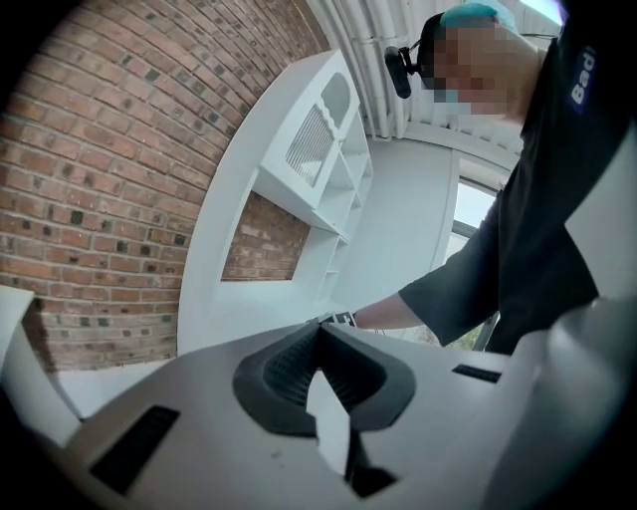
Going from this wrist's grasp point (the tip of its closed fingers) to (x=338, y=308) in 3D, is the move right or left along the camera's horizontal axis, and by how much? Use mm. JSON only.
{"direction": "right", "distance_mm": 148}

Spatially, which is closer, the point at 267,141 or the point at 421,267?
the point at 267,141

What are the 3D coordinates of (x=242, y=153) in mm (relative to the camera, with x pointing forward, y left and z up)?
(362, 223, 287)

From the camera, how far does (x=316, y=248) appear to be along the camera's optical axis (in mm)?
1016

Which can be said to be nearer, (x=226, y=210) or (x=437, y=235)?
(x=226, y=210)

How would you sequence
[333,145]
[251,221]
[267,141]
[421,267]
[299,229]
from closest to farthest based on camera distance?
[267,141], [333,145], [251,221], [299,229], [421,267]

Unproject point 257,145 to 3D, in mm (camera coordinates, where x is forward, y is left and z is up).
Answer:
(336, 165, 286)

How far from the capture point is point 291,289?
3.342ft

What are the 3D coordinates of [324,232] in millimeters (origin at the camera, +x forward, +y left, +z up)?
(1005, -39, 135)

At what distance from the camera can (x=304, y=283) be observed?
1015 millimetres

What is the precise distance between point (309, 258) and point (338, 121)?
80.6 cm

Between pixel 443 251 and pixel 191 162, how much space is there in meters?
1.828

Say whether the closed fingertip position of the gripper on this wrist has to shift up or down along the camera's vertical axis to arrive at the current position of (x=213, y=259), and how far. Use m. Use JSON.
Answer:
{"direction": "up", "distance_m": 0.035}

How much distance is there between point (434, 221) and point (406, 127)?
1.209m

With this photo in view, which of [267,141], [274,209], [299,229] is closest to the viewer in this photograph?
[267,141]

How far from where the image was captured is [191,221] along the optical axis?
0.465 metres

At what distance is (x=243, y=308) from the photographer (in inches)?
23.93

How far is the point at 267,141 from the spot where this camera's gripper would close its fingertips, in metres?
0.420

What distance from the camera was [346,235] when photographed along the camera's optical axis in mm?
1168

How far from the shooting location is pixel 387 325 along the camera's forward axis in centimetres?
33.5

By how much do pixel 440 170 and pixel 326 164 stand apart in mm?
1569

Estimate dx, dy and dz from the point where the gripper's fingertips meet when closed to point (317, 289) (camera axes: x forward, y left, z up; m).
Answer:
(0.860, 0.022, -0.189)

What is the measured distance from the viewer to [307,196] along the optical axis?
20.21 inches

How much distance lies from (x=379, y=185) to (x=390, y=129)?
68.6cm

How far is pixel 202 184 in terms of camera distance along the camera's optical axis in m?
0.452

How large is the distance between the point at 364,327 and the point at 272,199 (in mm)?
636

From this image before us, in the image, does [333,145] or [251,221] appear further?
[251,221]
